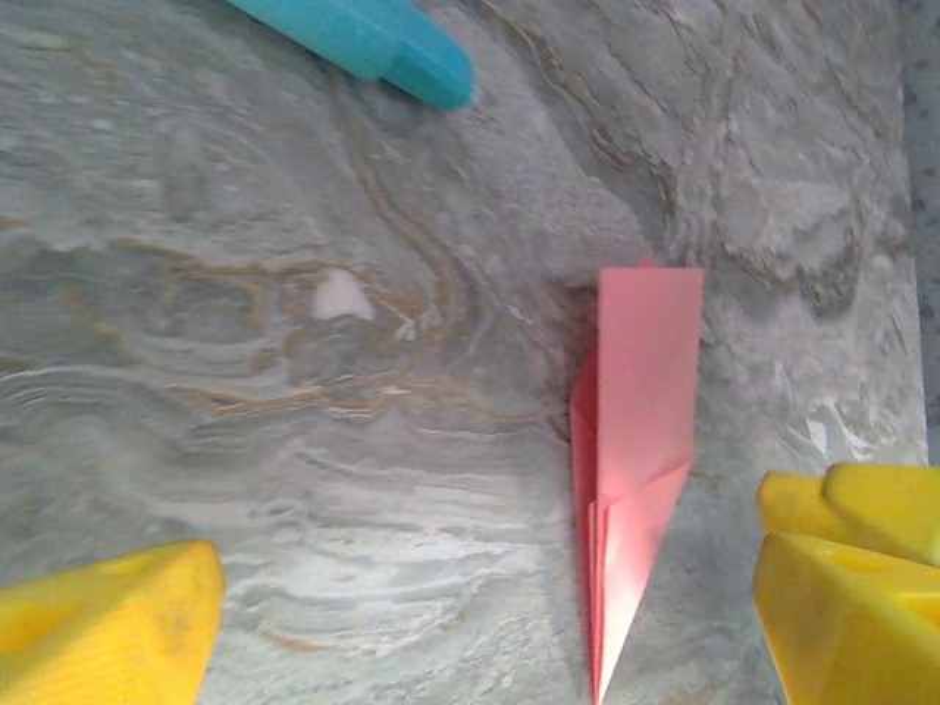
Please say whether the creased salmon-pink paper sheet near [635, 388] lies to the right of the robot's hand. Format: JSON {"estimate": true}
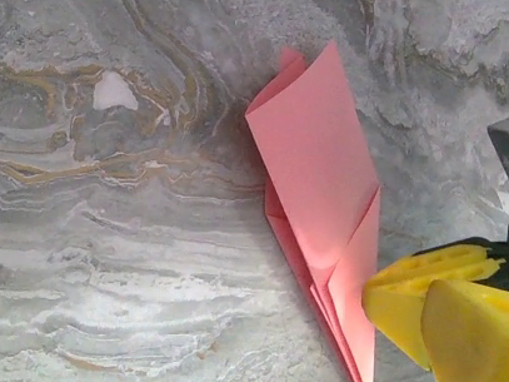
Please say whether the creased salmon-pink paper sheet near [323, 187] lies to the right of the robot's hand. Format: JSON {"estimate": true}
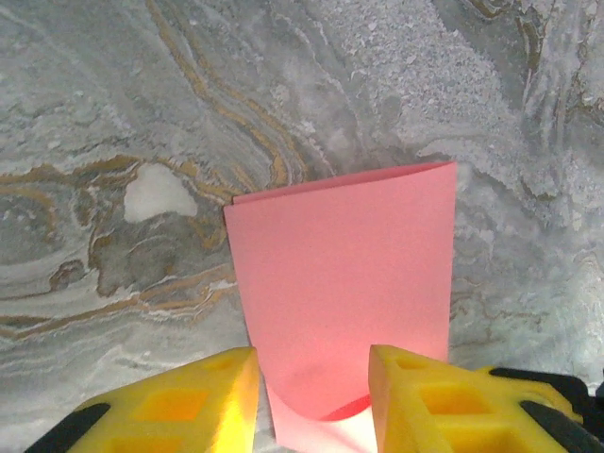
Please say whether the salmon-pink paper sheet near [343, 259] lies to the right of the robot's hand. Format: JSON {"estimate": true}
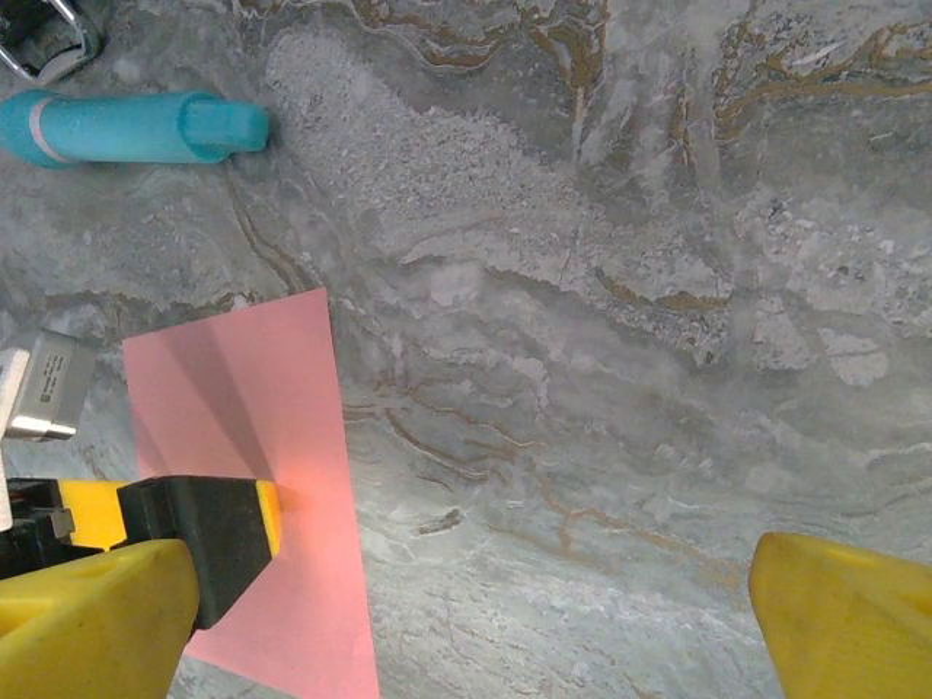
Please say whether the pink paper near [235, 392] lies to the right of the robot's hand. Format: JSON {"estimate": false}
